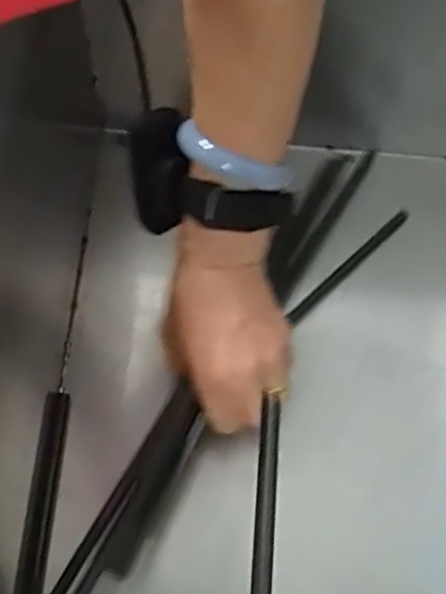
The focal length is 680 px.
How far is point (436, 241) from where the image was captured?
0.575m

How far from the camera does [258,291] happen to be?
430 millimetres

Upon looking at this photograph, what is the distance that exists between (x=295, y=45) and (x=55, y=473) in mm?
303

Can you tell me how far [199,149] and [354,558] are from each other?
0.326 metres

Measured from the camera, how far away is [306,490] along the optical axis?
0.519m

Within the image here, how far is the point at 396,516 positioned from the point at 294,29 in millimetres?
348

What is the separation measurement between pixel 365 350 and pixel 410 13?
1.163 ft

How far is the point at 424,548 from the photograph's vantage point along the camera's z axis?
49.2 cm

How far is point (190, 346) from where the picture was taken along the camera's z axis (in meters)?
0.420

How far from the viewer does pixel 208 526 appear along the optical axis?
51.0 cm

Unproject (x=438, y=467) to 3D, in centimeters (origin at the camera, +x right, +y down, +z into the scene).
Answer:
(16.1, 12.8, 49.4)

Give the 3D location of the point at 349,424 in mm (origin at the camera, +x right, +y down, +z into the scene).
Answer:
(97, 100, 514)

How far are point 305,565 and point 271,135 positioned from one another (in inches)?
12.75

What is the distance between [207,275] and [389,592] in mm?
282

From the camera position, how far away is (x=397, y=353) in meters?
0.509

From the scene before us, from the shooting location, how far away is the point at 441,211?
1.910 feet

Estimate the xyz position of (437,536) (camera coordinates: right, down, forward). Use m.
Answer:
(0.161, 0.181, 0.490)

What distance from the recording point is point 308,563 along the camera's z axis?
1.662ft
